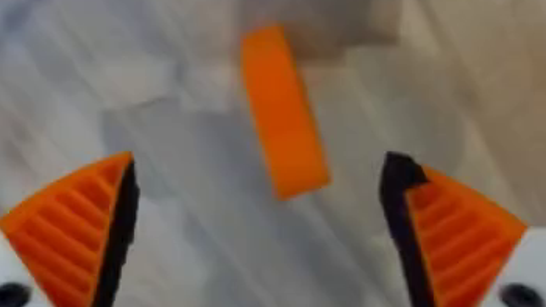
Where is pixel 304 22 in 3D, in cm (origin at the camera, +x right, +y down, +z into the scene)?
(1.4, -6.0, 26.1)

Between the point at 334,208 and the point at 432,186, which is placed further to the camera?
the point at 334,208

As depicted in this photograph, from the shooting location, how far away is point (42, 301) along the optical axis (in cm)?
14.7

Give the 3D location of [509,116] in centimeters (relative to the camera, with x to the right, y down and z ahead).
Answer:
(11.6, -1.9, 28.6)

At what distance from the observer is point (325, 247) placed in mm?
313

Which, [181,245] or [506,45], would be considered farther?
[181,245]

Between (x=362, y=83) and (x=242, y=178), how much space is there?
0.252 ft

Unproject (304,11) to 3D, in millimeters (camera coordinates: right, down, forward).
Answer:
(14, -64, 259)

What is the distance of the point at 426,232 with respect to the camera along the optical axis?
0.175 metres

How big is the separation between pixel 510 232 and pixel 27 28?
0.706 feet

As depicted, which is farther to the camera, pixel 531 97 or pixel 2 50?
pixel 531 97

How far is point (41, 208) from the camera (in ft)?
0.575

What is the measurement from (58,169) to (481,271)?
206 millimetres

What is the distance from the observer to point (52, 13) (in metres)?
0.252

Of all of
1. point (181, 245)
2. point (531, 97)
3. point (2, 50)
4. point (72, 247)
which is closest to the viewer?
point (72, 247)

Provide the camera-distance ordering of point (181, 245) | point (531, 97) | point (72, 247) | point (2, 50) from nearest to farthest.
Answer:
point (72, 247) < point (2, 50) < point (531, 97) < point (181, 245)

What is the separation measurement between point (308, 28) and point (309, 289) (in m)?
0.148

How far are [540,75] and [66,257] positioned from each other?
0.230 m

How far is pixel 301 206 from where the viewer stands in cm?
30.1

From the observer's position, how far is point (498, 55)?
27.3 centimetres

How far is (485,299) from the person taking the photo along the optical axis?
0.153m

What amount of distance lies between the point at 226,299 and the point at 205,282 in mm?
17

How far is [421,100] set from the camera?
0.280 m
